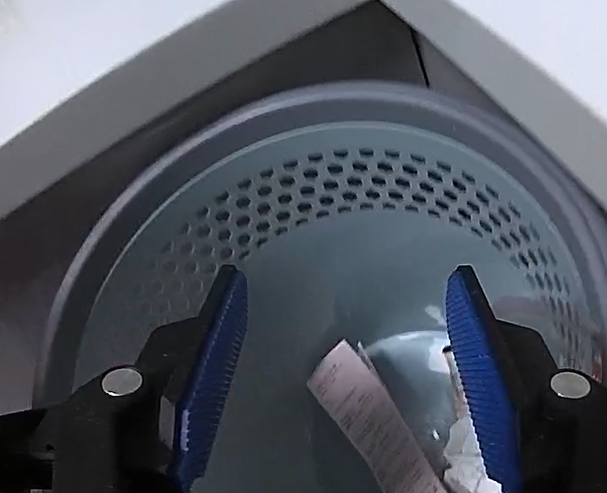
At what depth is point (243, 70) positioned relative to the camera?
0.853ft

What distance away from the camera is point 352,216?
32.0 centimetres

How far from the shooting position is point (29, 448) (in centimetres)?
7.5

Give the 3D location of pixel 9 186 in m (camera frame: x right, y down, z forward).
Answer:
(-0.157, -0.026, 0.250)

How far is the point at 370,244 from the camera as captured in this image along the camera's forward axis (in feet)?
1.10

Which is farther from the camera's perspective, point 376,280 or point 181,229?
point 376,280

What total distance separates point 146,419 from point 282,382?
329mm

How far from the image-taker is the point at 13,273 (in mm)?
304

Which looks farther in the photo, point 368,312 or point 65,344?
point 368,312

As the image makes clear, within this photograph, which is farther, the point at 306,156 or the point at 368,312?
the point at 368,312

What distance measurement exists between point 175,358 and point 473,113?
16.8 cm

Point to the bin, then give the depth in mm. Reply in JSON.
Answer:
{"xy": [102, 229], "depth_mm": 271}

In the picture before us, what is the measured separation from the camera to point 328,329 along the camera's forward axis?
388 millimetres

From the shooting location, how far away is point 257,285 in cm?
35.0

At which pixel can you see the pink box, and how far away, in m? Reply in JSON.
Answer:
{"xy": [386, 444], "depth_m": 0.370}

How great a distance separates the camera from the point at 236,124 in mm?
268

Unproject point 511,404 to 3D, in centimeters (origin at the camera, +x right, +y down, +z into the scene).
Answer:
(3.2, 2.6, 7.6)

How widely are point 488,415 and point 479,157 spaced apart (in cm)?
15.8

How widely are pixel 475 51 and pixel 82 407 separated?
16.4 cm
